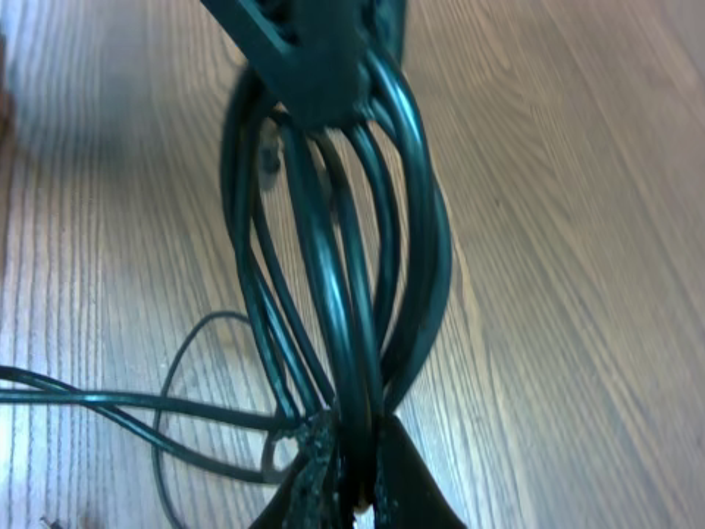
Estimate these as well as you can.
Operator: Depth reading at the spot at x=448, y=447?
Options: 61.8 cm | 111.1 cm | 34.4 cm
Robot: 34.4 cm
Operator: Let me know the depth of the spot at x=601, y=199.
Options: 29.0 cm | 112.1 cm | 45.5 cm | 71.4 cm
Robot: 45.5 cm
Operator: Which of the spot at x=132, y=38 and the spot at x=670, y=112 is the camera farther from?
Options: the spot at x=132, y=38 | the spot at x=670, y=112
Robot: the spot at x=670, y=112
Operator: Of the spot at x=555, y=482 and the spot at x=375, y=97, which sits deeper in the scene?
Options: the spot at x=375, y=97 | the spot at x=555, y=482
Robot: the spot at x=555, y=482
